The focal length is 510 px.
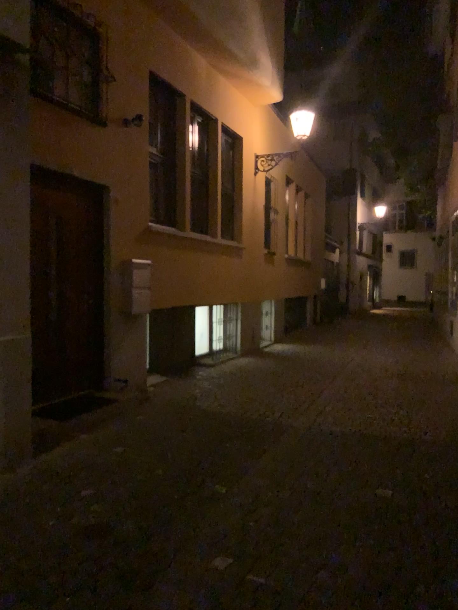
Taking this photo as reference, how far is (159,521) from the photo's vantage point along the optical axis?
125 inches

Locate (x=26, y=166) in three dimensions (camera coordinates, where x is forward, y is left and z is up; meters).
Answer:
(3.91, 1.54, 1.01)

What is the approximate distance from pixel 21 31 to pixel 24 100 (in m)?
0.60

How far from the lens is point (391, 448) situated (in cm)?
455

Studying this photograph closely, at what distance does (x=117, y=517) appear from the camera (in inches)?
126

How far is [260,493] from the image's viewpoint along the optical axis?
11.9 ft

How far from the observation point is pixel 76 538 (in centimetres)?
293

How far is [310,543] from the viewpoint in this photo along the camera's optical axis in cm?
295

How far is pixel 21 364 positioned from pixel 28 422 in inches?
18.4

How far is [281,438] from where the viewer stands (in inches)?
190

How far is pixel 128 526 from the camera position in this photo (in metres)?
3.09

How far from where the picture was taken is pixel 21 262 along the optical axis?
12.8 ft

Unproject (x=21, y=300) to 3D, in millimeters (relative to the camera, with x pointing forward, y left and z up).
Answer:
(3936, 1588, -15)

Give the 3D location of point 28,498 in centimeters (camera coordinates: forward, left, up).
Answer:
(336, 131, -131)

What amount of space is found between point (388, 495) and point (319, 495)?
1.58 ft

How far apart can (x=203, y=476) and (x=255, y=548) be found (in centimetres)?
104
